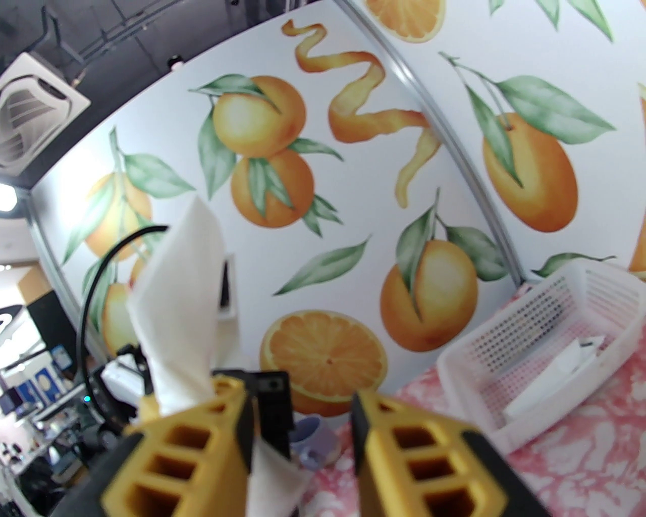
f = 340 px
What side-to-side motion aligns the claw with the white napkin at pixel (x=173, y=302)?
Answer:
left: 4.4 centimeters
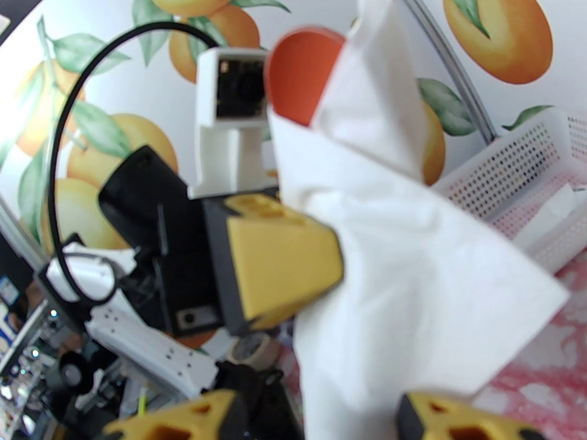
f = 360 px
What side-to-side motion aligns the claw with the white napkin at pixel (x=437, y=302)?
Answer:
right: 3.0 centimeters
